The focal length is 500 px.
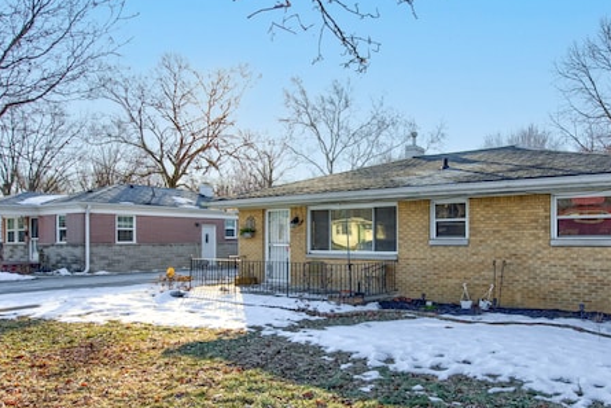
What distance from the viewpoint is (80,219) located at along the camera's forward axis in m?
23.2

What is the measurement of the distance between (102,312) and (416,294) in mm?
7203

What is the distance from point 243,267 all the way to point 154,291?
2.66 m

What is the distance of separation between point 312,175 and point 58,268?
20.2 metres

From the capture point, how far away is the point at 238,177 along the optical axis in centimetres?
4415

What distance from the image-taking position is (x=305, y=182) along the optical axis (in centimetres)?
1566

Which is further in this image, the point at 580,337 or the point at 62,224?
the point at 62,224

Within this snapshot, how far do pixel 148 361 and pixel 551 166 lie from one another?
8636mm

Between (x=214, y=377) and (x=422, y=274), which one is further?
(x=422, y=274)

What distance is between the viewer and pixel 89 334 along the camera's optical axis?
900cm

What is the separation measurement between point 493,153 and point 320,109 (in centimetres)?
2619

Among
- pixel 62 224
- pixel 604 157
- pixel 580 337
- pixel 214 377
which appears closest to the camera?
pixel 214 377

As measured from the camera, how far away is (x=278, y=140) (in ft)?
134

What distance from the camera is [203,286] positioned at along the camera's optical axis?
51.3 feet

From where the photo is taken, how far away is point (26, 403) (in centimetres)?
546

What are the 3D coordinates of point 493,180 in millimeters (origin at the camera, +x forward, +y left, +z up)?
(10160, -3912, 486)

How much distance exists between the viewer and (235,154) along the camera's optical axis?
39857 millimetres

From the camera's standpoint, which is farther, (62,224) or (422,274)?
(62,224)

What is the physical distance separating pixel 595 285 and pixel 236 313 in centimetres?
731

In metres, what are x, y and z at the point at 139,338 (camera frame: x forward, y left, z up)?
(8.56, 2.73, -2.24)

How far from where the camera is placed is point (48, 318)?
36.0 ft

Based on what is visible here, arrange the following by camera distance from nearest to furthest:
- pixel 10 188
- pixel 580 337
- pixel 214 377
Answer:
pixel 214 377 → pixel 580 337 → pixel 10 188

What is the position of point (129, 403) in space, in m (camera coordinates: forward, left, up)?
(5.25, 1.78, -2.03)
